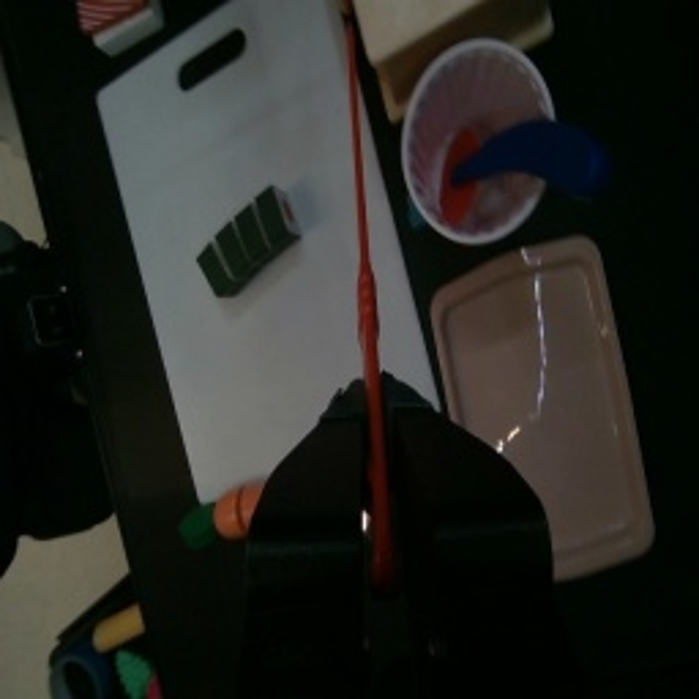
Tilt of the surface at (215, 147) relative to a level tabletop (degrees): 1
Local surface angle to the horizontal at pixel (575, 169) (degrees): 58
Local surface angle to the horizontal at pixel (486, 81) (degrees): 82
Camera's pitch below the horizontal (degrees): 77
